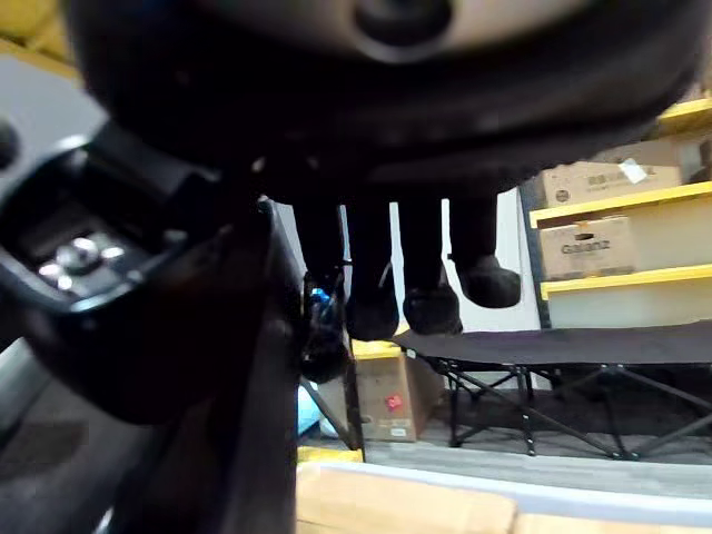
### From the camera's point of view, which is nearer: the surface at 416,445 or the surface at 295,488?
surface at 295,488

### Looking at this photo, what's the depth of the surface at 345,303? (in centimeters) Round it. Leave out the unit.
10

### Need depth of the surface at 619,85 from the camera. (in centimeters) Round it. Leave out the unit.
5

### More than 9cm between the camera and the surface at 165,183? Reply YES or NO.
NO

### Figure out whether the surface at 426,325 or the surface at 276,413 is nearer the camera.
surface at 276,413

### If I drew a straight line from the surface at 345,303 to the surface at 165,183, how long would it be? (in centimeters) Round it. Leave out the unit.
6

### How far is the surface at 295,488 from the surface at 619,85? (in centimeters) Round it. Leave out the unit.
9

